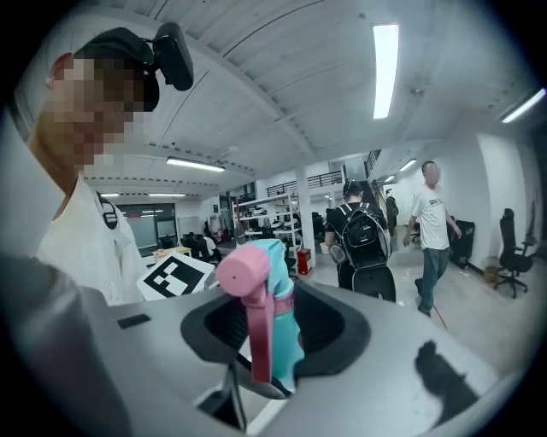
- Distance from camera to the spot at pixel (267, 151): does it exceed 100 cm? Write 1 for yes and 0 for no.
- 1
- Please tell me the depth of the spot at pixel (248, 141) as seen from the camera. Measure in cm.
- Around 241 cm.
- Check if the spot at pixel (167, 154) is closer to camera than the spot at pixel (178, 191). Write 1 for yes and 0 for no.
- 1
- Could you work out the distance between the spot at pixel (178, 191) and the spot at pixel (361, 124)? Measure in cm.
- Around 557 cm.
